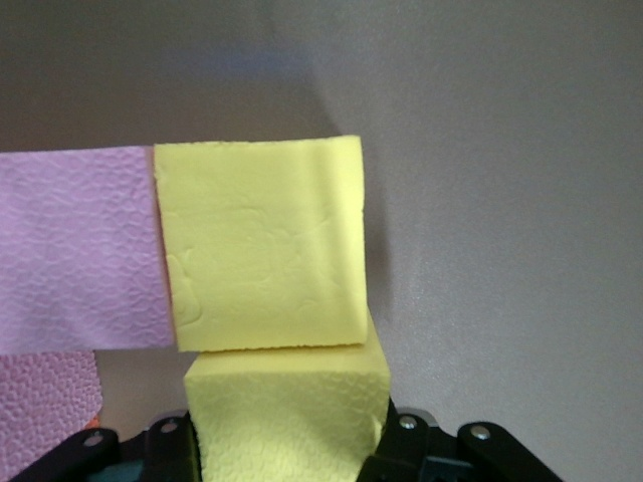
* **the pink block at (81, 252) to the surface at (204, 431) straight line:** 62 millimetres
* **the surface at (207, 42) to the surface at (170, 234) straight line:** 95 millimetres
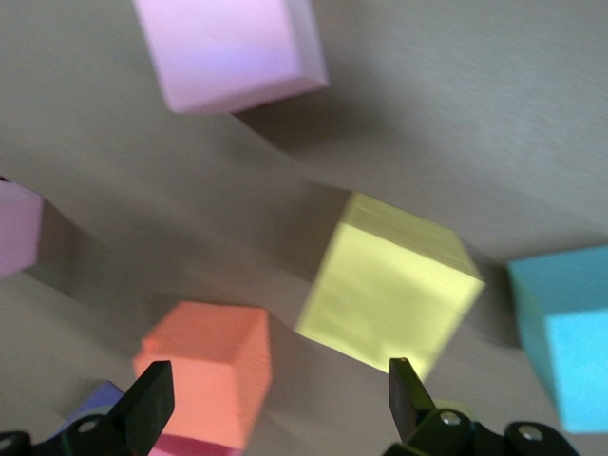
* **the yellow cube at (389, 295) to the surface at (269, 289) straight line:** 107 millimetres
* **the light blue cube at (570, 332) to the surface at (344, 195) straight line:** 122 millimetres
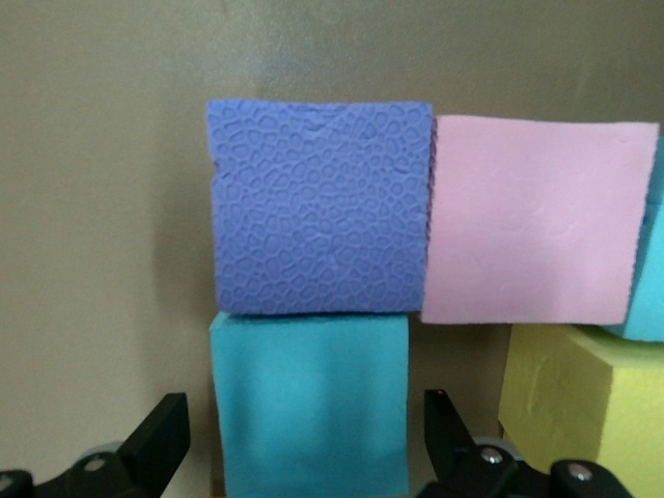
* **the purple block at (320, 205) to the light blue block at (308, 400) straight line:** 61 millimetres
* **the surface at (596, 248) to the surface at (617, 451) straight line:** 65 millimetres
